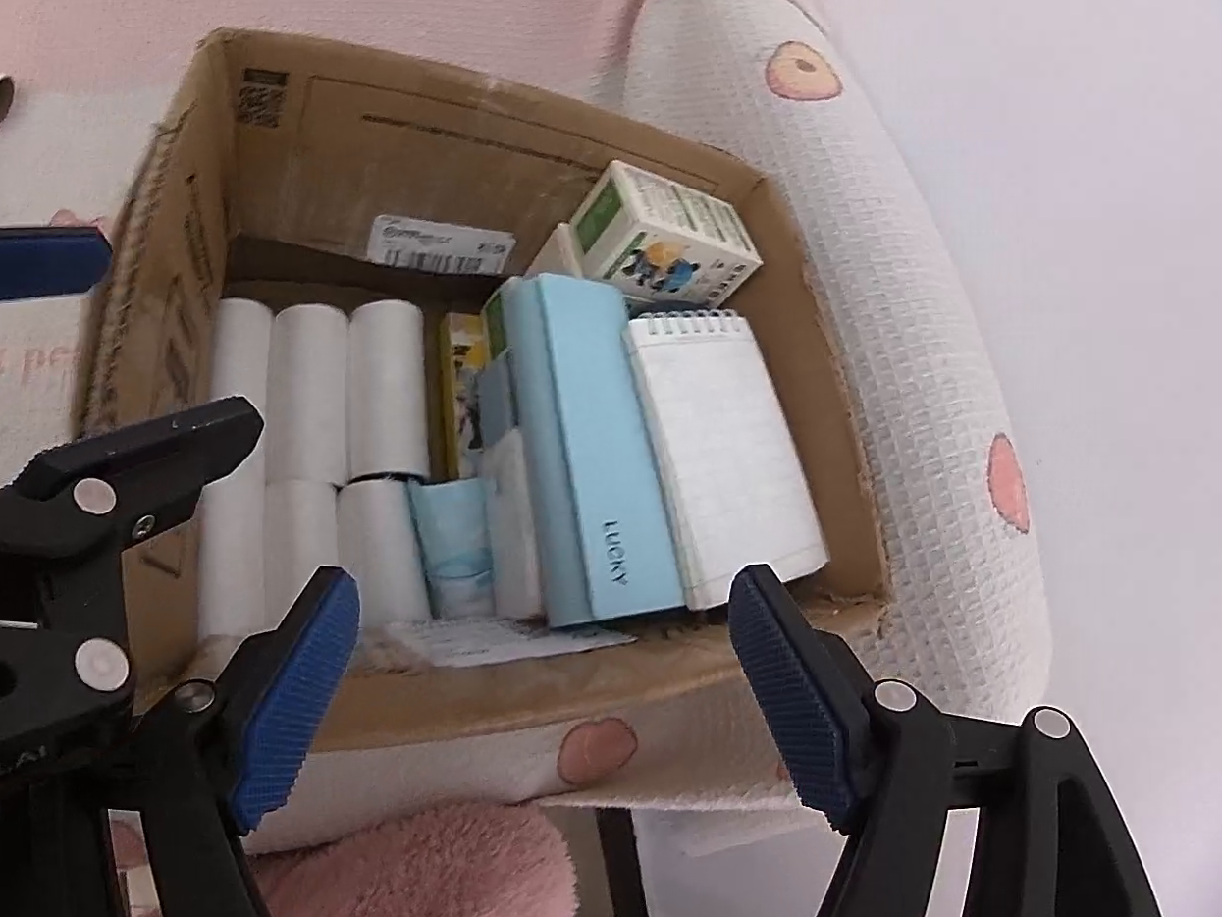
Within the frame, could more equal-width items be lined up side by side to the right of the cardboard box at (288,143) than to its left?

yes

Suppose the picture is shown in a mirror. Does the cardboard box at (288,143) then appear on the left?

no

Which half of the photo would a careless crop have to discard to lose the white tube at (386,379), right or left?

left

